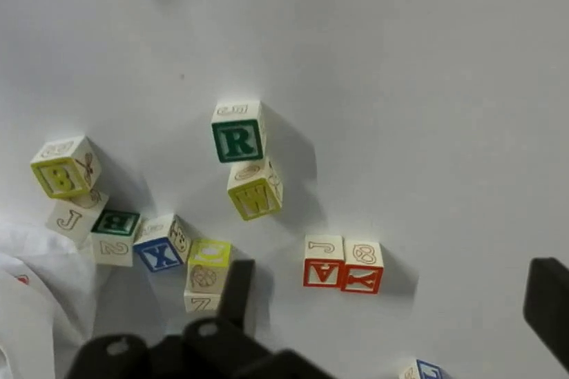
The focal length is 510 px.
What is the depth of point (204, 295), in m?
0.405
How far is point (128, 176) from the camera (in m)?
0.374
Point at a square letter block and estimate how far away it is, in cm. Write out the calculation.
Location: (65, 166)
Edge pixels: (53, 141), (79, 194)
Size in pixels = √((79 − 53)² + (194 − 141)²) = 59 px
True size ≈ 4.1 cm
Distance = focal length × true size / size in pixels = 510 × 4.1 / 59 = 35.4 cm
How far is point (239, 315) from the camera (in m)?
0.126
